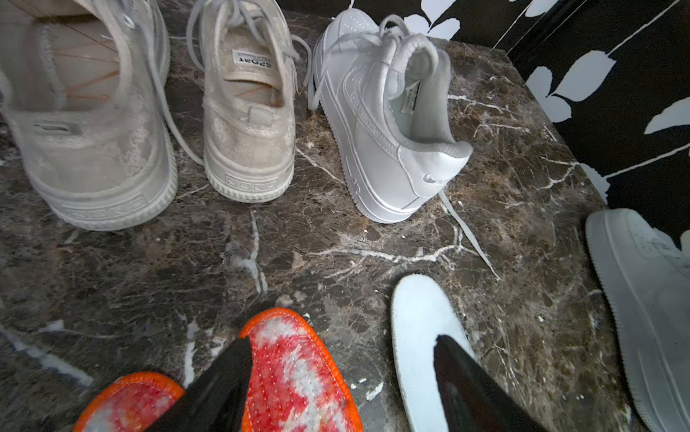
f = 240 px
If the flat white foam insole located at (414, 328) and the orange-edged red-and-white fabric insole located at (295, 373) were packed into a tray keeping their left-to-right order from the photo, which end would the orange-edged red-and-white fabric insole located at (295, 373) go in, left or right?
A) left B) right
A
Which way, right or left, should the view swing so the shot moves off the orange-edged red-and-white fabric insole located at (295, 373) and onto the flat white foam insole located at (414, 328)?
A) right B) left
A
